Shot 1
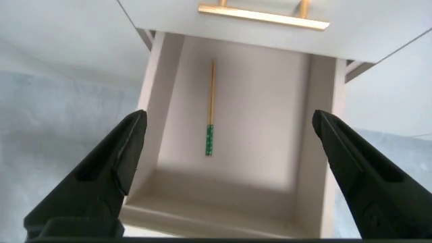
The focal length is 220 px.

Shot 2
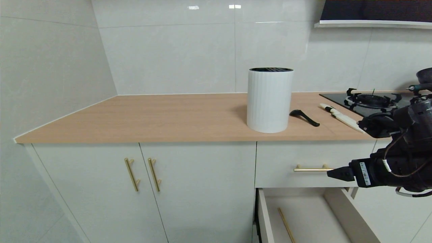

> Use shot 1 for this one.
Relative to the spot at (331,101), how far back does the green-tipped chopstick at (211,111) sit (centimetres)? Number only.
13.3
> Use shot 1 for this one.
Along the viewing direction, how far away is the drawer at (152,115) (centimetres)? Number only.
43.4
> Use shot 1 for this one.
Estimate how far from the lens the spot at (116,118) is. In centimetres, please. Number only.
91.0
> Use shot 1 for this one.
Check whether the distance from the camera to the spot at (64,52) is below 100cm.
yep
